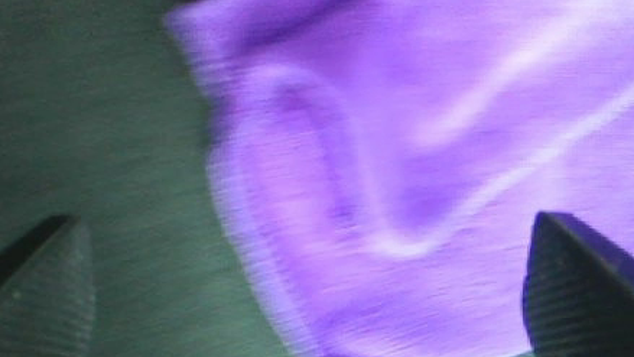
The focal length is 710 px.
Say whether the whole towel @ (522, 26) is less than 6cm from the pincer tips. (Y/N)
N
